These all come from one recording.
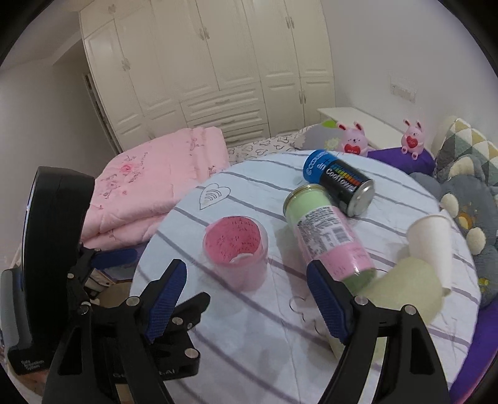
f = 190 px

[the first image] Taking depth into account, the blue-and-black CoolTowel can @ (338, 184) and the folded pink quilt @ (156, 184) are 76.5 centimeters apart.
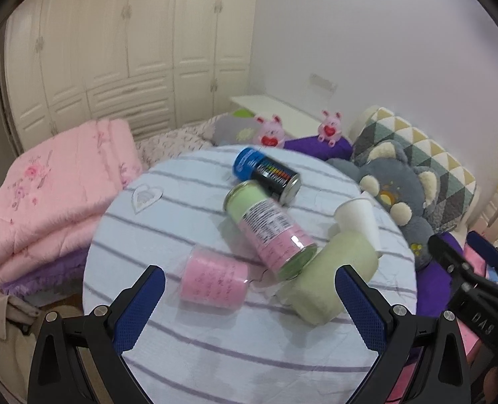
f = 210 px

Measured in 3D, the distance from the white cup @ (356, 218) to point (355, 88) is 114.5 centimeters.
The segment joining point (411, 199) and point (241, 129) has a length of 97.8 centimeters.
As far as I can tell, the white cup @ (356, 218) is 26.6 centimeters from the camera.
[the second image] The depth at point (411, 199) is 61.7 centimeters.
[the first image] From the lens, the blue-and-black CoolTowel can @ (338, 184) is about 24.3 centimeters away.
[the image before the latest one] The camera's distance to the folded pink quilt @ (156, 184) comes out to 78.9 centimeters.
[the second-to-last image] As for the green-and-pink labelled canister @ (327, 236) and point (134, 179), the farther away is point (134, 179).
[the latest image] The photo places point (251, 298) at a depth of 23.1 centimeters.
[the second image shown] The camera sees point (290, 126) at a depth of 123.1 centimeters.
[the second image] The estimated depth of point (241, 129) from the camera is 118.6 centimeters.
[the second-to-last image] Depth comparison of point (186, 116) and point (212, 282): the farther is point (186, 116).
